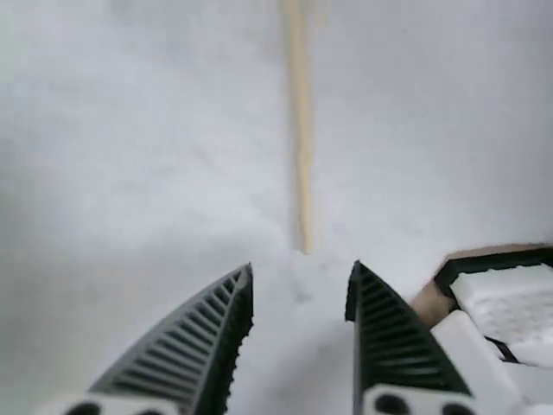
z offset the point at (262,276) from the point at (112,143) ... 4 cm
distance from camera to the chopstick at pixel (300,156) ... 16 cm
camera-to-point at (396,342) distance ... 9 cm
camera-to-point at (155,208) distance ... 16 cm
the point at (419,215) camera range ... 19 cm
